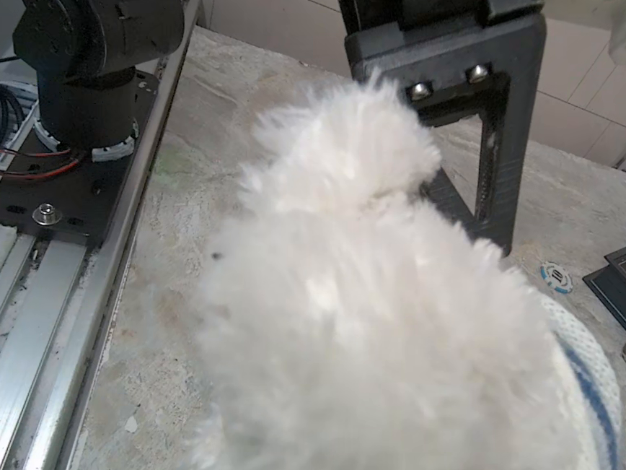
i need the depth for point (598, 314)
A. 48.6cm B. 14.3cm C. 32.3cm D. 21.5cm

A. 48.6cm

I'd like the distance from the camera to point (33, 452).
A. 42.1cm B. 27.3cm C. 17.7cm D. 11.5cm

B. 27.3cm

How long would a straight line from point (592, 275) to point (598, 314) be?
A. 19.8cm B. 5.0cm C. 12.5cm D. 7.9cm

B. 5.0cm

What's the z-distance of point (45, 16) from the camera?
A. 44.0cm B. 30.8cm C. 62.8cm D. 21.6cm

B. 30.8cm

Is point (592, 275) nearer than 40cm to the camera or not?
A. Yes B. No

B. No

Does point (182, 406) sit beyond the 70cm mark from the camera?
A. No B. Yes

A. No

